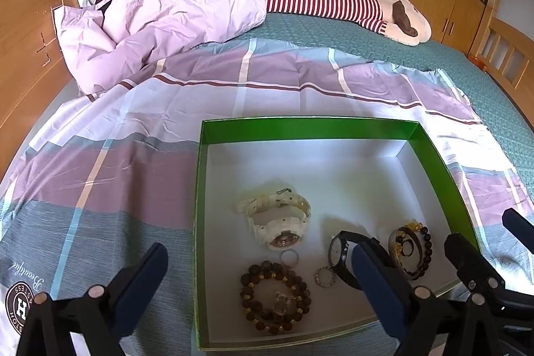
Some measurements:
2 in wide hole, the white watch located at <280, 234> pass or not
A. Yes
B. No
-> B
